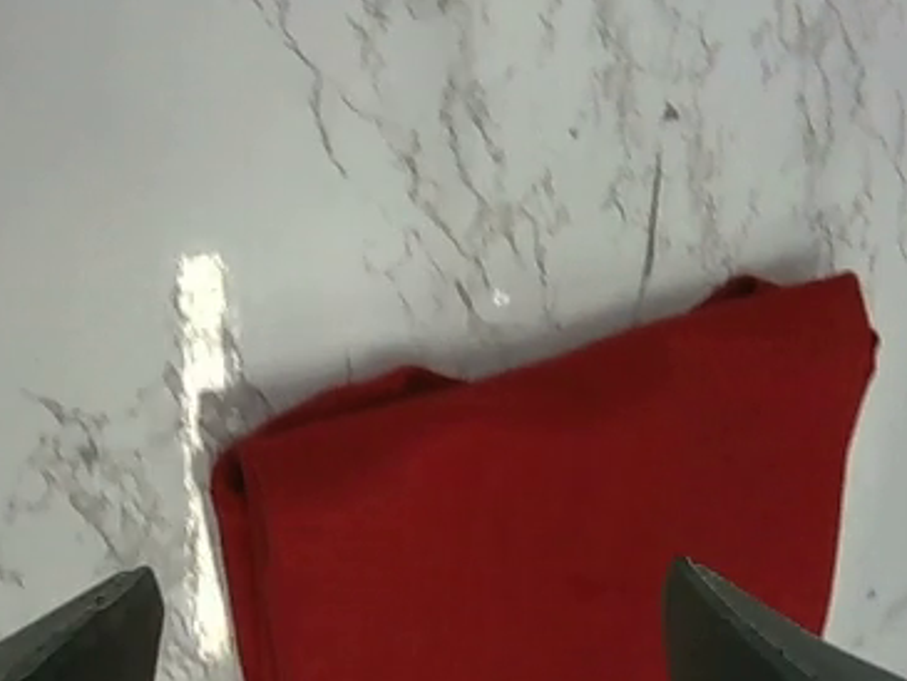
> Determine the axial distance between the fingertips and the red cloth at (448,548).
93 mm
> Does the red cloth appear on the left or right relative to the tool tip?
right
